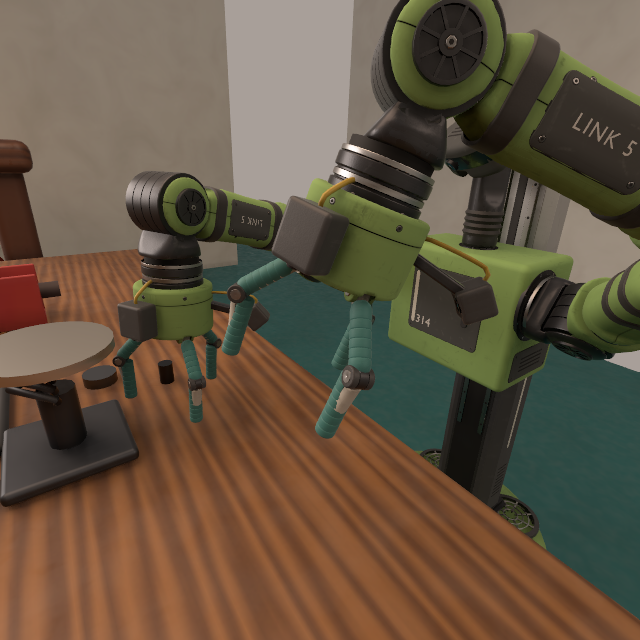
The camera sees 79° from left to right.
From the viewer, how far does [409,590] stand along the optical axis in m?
0.299

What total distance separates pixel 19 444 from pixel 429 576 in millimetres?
431

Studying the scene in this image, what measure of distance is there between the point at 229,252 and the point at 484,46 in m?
4.213

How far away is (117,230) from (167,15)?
184.2 cm

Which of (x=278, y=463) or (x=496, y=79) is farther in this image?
(x=278, y=463)

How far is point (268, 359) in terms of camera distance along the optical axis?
641 mm

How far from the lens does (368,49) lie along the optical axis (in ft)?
14.117

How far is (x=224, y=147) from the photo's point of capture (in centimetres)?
383.0

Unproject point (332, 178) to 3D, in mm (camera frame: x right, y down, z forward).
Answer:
(8, -87, 237)

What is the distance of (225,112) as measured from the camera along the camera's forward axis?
3.729 meters

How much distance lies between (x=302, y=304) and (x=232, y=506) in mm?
2826

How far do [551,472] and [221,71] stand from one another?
13.190 ft

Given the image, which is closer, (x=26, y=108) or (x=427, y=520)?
(x=427, y=520)

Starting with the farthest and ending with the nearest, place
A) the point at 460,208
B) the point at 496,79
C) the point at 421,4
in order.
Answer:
the point at 460,208 → the point at 496,79 → the point at 421,4

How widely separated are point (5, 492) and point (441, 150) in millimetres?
461

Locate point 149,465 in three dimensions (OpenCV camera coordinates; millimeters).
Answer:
(-182, 156, 412)

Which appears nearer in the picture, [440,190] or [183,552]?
[183,552]

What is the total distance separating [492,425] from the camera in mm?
898

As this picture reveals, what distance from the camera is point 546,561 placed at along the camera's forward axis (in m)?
0.325

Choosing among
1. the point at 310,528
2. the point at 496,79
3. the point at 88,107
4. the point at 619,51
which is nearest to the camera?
the point at 496,79

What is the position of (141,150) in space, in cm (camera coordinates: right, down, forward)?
(-158.5, -150.5, 342.0)

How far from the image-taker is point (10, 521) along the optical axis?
0.345 metres

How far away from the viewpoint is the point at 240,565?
0.314 m
